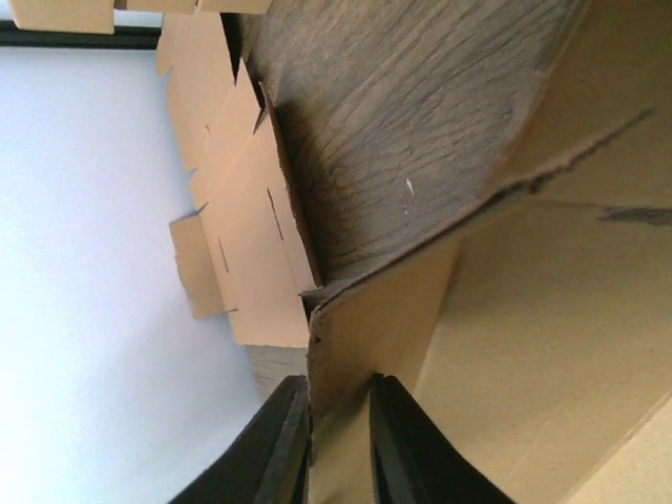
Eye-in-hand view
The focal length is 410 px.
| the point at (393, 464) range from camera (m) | 0.07 |
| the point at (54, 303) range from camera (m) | 0.63 |
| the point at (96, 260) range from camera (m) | 0.66 |
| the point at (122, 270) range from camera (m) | 0.68 |
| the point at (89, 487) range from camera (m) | 0.61 |
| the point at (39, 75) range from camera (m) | 0.66 |
